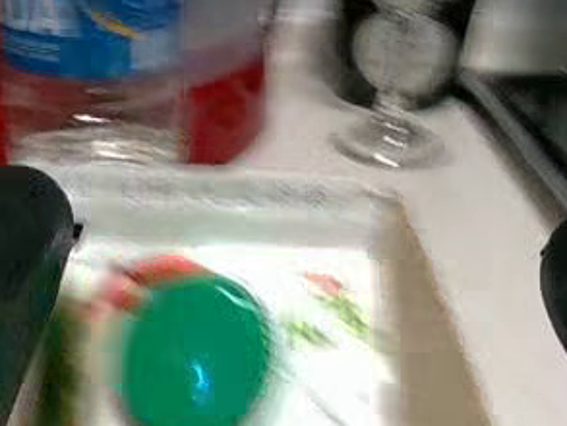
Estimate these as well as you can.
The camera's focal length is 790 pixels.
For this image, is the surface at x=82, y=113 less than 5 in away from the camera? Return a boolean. false
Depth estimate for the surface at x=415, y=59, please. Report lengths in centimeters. Approximately 46.5 cm.
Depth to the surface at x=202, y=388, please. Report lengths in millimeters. Roughly 133 mm from the viewpoint.
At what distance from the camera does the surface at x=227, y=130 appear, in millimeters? Roughly 420 mm from the viewpoint.
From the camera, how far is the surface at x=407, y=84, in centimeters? Roughly 47.2 cm from the viewpoint.
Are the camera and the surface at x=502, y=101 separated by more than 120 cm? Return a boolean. false
